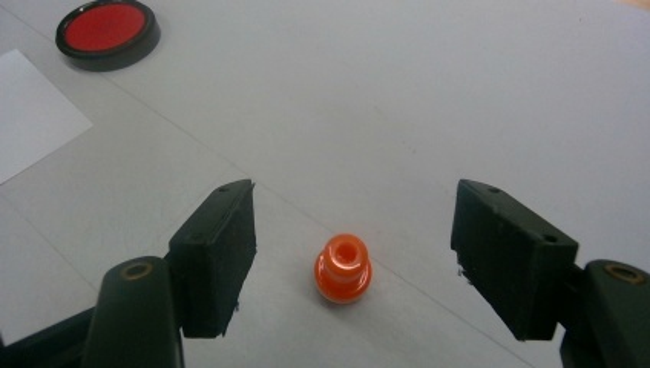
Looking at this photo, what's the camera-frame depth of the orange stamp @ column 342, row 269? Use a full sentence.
The orange stamp @ column 342, row 269 is at a depth of 13 centimeters.
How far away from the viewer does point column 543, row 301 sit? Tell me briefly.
Point column 543, row 301 sits 7 centimeters from the camera.
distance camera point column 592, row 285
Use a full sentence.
The distance from the camera to point column 592, row 285 is 6 centimeters.
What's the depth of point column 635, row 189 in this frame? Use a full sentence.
From the viewpoint of this photo, point column 635, row 189 is 19 centimeters away.
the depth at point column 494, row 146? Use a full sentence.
From the lens, point column 494, row 146 is about 20 centimeters away.
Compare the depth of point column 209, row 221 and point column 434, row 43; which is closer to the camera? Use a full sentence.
When point column 209, row 221 and point column 434, row 43 are compared by distance to the camera, the closer is point column 209, row 221.
